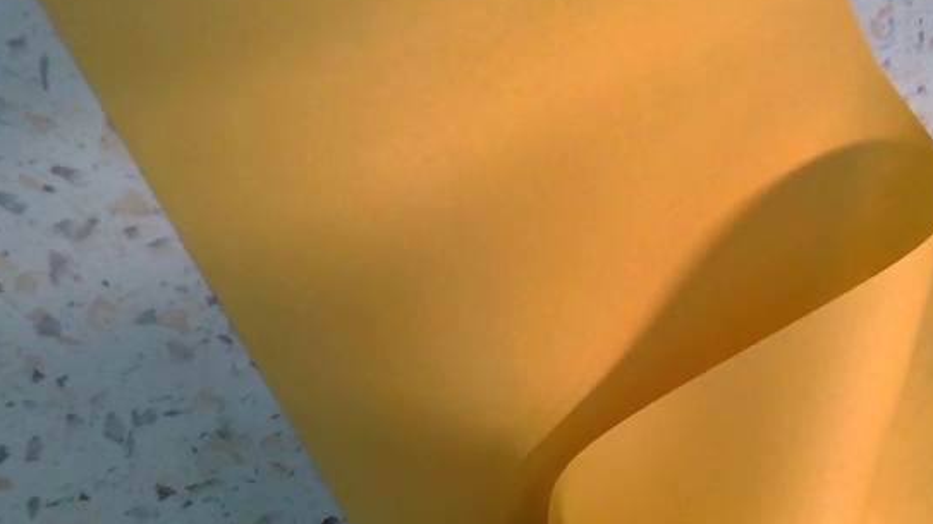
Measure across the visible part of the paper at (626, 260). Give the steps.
Real span ≈ 9.9 cm
Edges: (309, 449), (897, 100)
Span in pixels = √((897 − 309)² + (449 − 100)²) = 684 px
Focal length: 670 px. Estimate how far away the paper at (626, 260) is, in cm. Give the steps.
Depth = focal length × real span / span in pixels = 670 × 9.9 / 684 = 9.7 cm
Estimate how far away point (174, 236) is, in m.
0.081
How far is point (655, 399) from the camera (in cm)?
9.6
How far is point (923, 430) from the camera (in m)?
0.107
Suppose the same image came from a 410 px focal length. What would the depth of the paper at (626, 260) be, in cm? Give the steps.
Depth = focal length × real span / span in pixels = 410 × 9.9 / 684 = 5.9 cm
